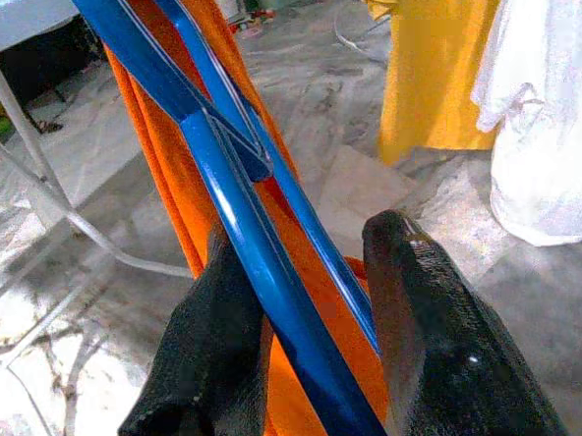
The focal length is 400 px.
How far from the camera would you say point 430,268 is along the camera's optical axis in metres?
0.070

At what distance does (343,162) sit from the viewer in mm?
1273

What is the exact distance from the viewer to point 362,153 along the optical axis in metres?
1.286

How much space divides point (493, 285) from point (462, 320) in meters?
0.930

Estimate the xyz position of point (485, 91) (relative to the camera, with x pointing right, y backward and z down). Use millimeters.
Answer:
(367, -755, -239)

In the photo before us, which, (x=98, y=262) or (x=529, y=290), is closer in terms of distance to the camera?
(x=529, y=290)

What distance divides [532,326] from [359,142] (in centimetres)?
75.0

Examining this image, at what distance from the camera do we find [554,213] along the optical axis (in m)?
0.834

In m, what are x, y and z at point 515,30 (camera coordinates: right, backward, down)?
(0.369, -0.656, -0.307)

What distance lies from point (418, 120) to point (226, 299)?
1011 mm

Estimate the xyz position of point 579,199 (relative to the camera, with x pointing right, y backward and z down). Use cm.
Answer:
(57.3, -79.1, -3.6)

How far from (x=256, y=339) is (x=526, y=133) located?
0.837 m

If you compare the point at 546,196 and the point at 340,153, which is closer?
the point at 546,196

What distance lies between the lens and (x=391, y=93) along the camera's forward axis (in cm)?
89.7

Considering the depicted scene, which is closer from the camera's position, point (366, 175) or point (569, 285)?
point (569, 285)

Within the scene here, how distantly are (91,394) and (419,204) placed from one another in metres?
0.923

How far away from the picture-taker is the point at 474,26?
0.822 meters

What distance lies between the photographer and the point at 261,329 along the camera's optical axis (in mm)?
67

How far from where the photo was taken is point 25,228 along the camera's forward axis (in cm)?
138.2

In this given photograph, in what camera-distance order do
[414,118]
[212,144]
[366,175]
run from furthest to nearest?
[366,175], [414,118], [212,144]

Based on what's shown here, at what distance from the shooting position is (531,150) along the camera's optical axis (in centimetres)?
77.1

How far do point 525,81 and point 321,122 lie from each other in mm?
836

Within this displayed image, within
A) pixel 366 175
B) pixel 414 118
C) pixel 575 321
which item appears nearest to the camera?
pixel 575 321
